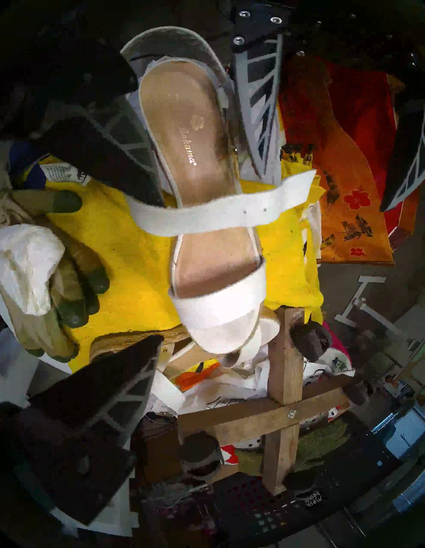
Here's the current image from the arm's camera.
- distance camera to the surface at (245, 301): 7.0 inches.
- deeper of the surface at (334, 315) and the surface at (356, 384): The surface at (334, 315).
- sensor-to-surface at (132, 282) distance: 8.4 inches.
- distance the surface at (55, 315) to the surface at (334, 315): 87.6 inches.
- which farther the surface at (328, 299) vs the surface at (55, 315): The surface at (328, 299).
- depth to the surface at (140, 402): 3.0 inches.
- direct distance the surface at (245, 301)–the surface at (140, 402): 4.6 inches.
